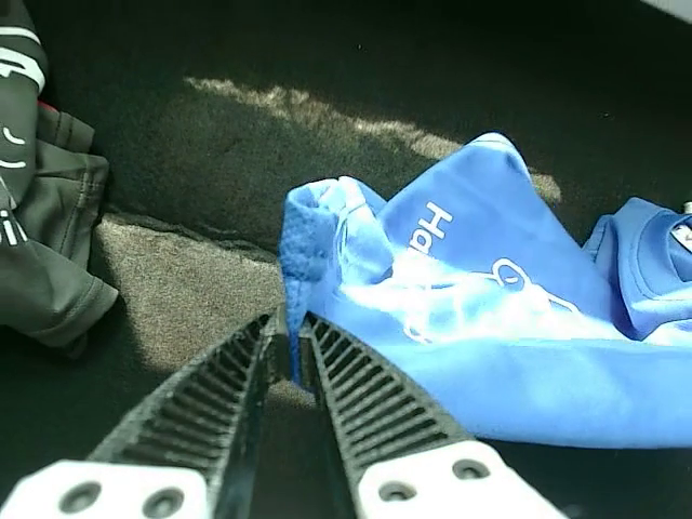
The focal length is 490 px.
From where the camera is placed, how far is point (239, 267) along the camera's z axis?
0.326 metres

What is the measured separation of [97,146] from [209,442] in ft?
0.954

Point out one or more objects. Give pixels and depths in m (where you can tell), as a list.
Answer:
- blue shirt [562, 358]
- black shirt [49, 216]: 0.294 m

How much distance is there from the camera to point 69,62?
329 mm

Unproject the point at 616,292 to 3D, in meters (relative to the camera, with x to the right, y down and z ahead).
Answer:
(0.180, 0.025, 0.315)

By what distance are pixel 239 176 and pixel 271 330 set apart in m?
0.222

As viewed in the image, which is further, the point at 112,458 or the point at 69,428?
the point at 69,428

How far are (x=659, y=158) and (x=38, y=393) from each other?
1.528 feet

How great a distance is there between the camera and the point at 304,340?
0.419 ft

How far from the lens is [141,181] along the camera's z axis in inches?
12.82

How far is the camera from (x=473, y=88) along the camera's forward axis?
367 millimetres

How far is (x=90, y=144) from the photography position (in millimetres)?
322

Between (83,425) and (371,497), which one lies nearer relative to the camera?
(371,497)

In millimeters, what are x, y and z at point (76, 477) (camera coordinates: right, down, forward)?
(-38, 33, 73)

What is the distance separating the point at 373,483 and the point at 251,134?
29.5 centimetres

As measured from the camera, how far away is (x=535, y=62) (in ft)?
1.238

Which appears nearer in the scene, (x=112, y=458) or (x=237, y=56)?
(x=112, y=458)

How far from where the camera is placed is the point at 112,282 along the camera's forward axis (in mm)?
314
